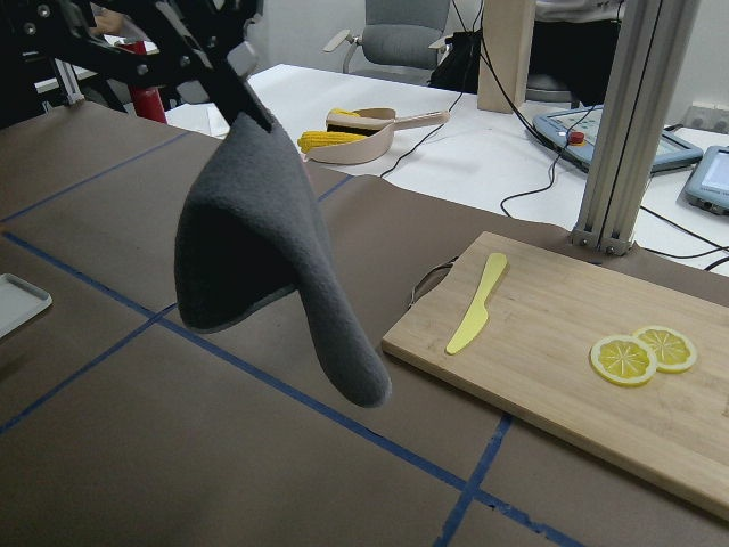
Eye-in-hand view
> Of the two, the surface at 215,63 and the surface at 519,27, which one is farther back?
the surface at 519,27
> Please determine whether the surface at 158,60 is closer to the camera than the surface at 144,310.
yes
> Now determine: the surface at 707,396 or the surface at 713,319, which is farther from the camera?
the surface at 713,319
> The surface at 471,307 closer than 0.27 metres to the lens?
no
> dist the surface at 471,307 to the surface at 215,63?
around 0.383 metres
